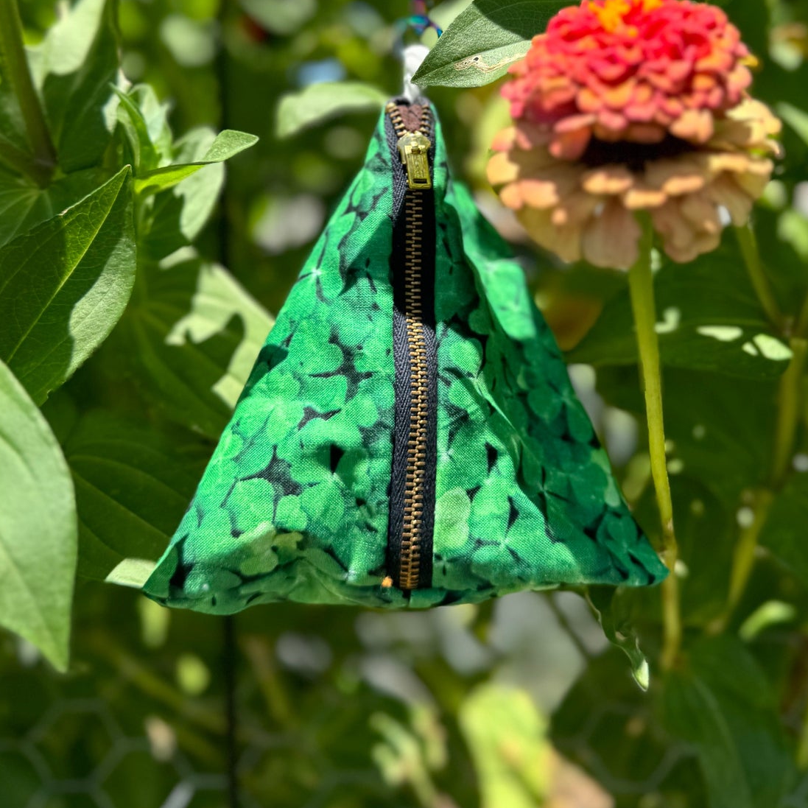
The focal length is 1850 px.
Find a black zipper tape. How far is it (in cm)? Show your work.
Pixel: (402, 364)
Edges: (415, 104), (419, 586)
Span in the image = sqrt((419 - 415)^2 + (586 - 104)^2) = 482 px
Actual span: about 11.5 cm
Distance from the camera = focal length * actual span / span in the image = 1850 * 11.5 / 482 = 44.1 cm
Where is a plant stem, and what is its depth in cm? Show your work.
Pixel: (655, 443)
Edges: (647, 225), (672, 664)
Span in the image = sqrt((672 - 647)^2 + (664 - 225)^2) = 440 px
Actual span: about 10.6 cm
Distance from the camera = focal length * actual span / span in the image = 1850 * 10.6 / 440 = 44.6 cm
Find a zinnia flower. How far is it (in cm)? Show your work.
Pixel: (632, 129)
Edges: (518, 217), (743, 44)
Span in the image = sqrt((743 - 518)^2 + (217 - 44)^2) = 284 px
Actual span: about 6.0 cm
Distance from the camera = focal length * actual span / span in the image = 1850 * 6.0 / 284 = 39.1 cm
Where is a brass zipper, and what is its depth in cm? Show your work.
Pixel: (417, 334)
Edges: (409, 107), (414, 585)
Span in the image = sqrt((414 - 409)^2 + (585 - 107)^2) = 478 px
Actual span: about 11.5 cm
Distance from the camera = focal length * actual span / span in the image = 1850 * 11.5 / 478 = 44.5 cm
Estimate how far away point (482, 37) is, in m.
0.45
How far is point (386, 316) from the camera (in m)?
0.45
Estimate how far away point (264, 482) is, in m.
0.43
